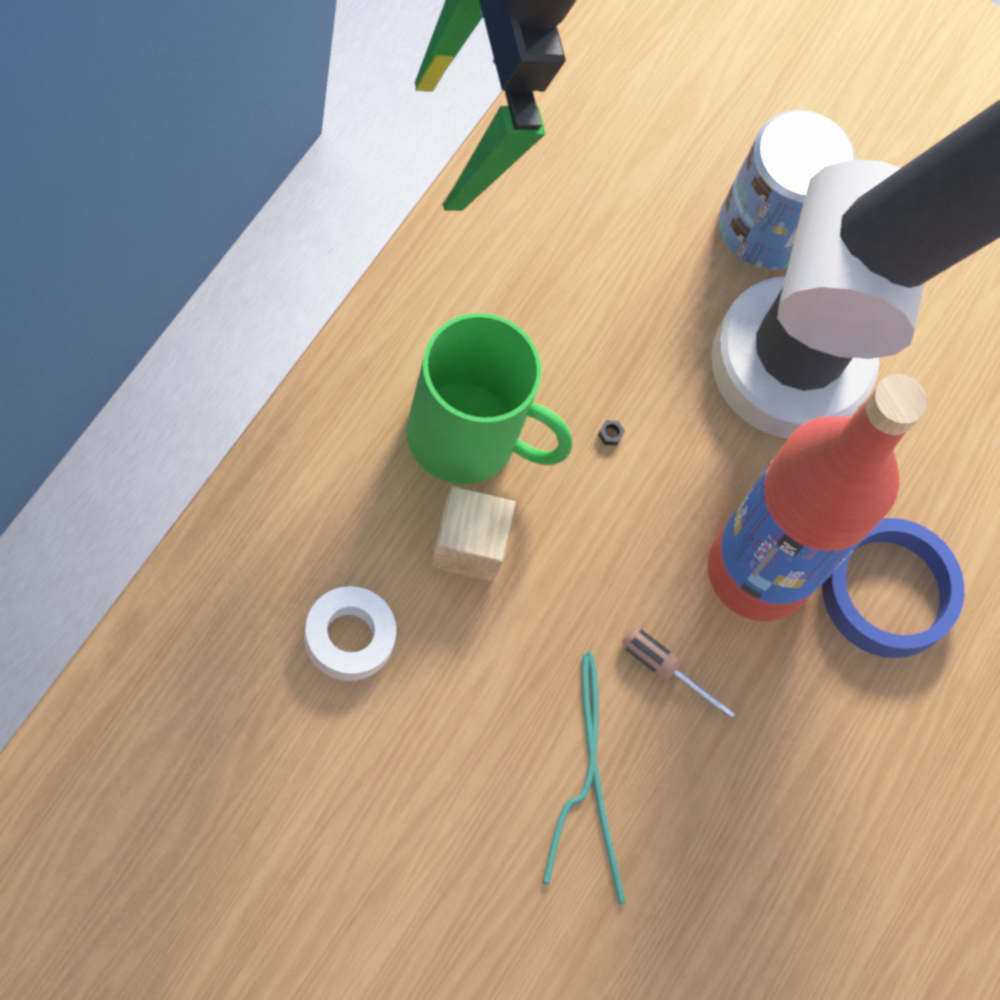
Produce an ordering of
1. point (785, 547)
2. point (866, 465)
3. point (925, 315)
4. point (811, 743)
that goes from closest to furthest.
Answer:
1. point (866, 465)
2. point (785, 547)
3. point (811, 743)
4. point (925, 315)

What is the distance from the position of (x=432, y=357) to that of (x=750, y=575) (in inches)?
10.10

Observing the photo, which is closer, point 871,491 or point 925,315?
point 871,491

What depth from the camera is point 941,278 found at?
150.0 cm

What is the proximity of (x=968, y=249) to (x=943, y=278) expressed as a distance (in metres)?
0.307

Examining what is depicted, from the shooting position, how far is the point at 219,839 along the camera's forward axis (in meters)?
1.276

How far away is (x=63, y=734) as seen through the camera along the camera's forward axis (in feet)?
4.218

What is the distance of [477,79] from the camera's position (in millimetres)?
2461

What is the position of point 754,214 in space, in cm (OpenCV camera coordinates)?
(18.1, -20.4, 142.1)

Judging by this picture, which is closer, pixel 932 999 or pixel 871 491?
pixel 871 491

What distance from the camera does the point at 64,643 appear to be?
7.016 feet

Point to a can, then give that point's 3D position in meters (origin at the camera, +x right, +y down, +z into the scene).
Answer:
(778,185), at (0.193, -0.218, 1.381)

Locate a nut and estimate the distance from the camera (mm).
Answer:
(614, 426), 1413 mm

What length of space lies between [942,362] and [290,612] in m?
0.519

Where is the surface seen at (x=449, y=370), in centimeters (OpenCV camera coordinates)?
(-3.5, -9.0, 138.3)

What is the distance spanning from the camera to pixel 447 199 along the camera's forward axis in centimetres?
128.2

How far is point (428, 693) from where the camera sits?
133.0 centimetres

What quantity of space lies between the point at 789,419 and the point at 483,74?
1.181 metres

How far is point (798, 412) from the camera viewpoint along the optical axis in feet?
4.606
